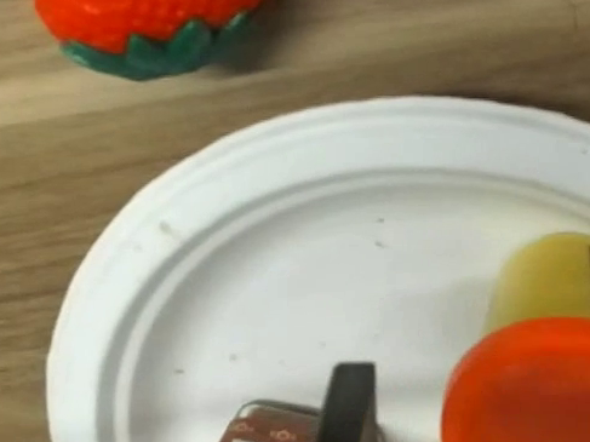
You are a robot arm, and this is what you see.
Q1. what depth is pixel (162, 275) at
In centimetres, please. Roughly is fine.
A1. ~23 centimetres

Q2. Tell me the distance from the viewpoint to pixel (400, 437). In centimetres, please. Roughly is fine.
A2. ~25 centimetres

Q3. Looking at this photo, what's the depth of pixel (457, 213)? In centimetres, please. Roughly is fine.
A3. ~21 centimetres

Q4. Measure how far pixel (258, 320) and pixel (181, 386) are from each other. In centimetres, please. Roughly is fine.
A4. ~3 centimetres

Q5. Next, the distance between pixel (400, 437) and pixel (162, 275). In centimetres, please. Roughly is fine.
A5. ~8 centimetres

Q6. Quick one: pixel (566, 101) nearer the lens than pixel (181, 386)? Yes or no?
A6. yes

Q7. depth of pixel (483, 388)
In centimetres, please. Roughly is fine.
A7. ~17 centimetres

